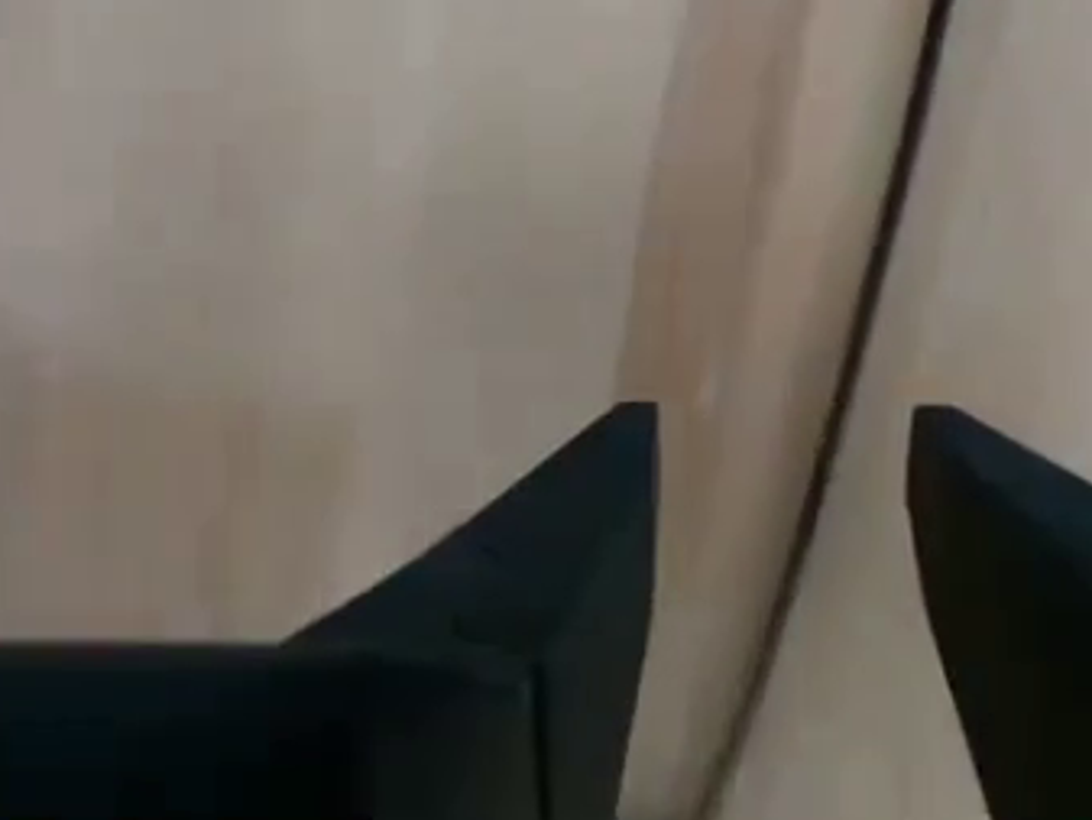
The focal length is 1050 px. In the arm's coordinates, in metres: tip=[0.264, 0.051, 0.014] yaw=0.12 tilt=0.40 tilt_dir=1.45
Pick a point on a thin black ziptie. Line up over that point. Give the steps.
Thin black ziptie: at (928, 63)
Spot straight below the gripper: (767, 435)
Gap right in the image ≈ 0.021 m
Gap up in the image ≈ 0.045 m
Image right, in the arm's axes = (cos(yaw), sin(yaw)) = (cos(0.12), sin(0.12)) = (0.993, 0.120)
Image up, in the arm's axes = (-sin(yaw), cos(yaw)) = (-0.120, 0.993)
Move = gap right × image right + gap up × image up = 0.021 × (0.993, 0.120) + 0.045 × (-0.120, 0.993) = (0.015, 0.047) m
Target = tip + move = (0.264, 0.051) + (0.015, 0.047) = (0.279, 0.098) m
Distance to move = √(0.015² + 0.047²) = 0.049 m
Lined up to begin with (within 0.02 m)? 0.049 ≥ 0.02, so no
